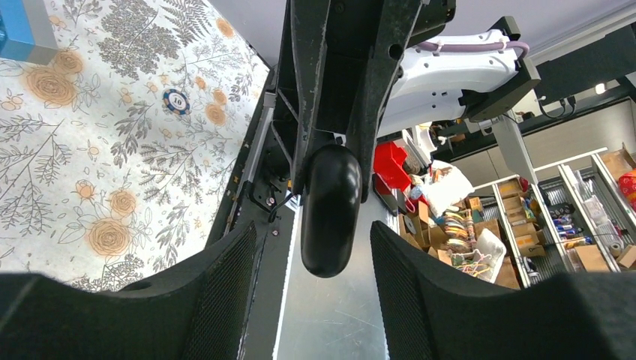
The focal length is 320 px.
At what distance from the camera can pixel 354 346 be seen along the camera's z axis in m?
0.618

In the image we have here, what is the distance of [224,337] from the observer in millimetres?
96

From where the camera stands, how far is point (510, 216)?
380.0 centimetres

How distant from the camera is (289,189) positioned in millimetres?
609

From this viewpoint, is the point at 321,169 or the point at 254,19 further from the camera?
the point at 254,19

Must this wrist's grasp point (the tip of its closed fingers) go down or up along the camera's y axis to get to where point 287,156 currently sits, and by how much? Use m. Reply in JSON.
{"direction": "up", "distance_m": 0.034}

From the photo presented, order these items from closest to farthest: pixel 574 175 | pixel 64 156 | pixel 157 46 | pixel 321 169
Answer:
pixel 321 169, pixel 64 156, pixel 157 46, pixel 574 175

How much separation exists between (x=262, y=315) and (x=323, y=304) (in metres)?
0.156

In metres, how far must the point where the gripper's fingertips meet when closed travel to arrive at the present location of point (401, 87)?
0.243

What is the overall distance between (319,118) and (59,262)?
10.97 inches

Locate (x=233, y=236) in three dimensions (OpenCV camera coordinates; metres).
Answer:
(-0.031, 0.019, 0.116)

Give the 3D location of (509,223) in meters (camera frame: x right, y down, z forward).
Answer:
(2.231, 0.466, 3.758)

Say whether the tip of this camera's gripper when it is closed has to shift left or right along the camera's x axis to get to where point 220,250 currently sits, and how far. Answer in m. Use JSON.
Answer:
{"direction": "left", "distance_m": 0.030}

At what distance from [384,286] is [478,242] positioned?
11.387 ft

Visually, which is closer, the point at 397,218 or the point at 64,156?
the point at 64,156

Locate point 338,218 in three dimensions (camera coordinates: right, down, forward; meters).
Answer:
(0.008, 0.015, 0.139)

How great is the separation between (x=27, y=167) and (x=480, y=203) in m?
4.403

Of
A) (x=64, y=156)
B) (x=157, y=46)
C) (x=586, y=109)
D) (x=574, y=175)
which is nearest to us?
(x=64, y=156)

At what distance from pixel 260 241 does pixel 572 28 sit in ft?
2.587

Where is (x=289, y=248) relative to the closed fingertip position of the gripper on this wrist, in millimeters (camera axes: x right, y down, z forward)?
(-50, 93, 406)

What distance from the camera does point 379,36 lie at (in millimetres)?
164

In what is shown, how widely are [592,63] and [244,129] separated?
33.61 inches

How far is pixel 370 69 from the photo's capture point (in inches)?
6.41

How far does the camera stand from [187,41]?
0.530 metres

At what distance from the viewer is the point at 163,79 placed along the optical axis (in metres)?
0.463

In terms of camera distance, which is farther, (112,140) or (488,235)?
(488,235)

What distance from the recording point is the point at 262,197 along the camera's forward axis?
53.5 cm
